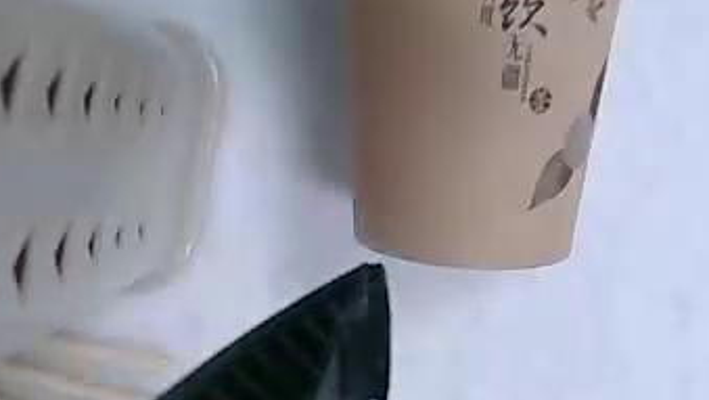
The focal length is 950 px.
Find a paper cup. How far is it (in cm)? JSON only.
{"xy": [488, 55], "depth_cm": 19.5}
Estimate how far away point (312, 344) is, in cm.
11.6
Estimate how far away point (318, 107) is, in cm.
25.4
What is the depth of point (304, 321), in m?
0.12
